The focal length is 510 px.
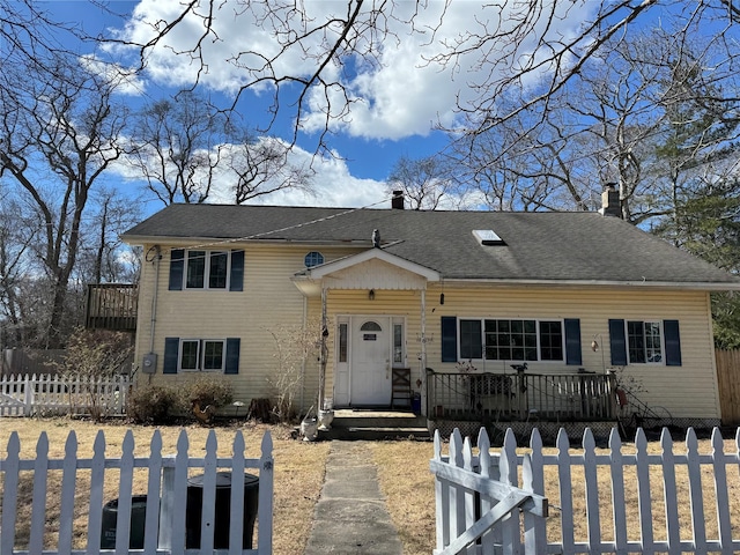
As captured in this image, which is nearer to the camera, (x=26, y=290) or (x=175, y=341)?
(x=175, y=341)

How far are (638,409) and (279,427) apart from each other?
879 cm

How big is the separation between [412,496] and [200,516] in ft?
10.6

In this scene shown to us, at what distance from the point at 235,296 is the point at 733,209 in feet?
66.2

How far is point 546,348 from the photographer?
13.1m

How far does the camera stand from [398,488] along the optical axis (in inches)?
262

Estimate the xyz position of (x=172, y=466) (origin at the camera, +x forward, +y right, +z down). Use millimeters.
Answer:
(3514, -1345, 1290)

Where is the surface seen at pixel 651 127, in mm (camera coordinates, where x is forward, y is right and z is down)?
(4793, 2621, -1394)

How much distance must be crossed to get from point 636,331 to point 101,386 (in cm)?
1367

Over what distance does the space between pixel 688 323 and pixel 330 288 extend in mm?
9245

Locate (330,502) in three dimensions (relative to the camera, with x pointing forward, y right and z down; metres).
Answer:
(5.96, -0.46, 2.60)

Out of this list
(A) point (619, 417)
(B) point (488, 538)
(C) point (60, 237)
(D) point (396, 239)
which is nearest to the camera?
(B) point (488, 538)

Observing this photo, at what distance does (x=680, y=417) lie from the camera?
12836 mm

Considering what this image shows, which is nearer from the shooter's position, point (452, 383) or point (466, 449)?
point (466, 449)

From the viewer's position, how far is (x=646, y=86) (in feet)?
16.3

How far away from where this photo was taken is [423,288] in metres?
11.6

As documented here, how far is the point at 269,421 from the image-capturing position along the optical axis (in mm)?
12633

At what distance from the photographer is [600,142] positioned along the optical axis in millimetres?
7945

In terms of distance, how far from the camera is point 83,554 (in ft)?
11.3

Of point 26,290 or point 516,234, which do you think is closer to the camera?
point 516,234

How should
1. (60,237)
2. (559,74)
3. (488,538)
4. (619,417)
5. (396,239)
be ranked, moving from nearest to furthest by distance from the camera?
1. (488,538)
2. (559,74)
3. (619,417)
4. (396,239)
5. (60,237)

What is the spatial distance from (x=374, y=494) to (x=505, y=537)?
3504mm

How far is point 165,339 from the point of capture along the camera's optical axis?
13.4 m
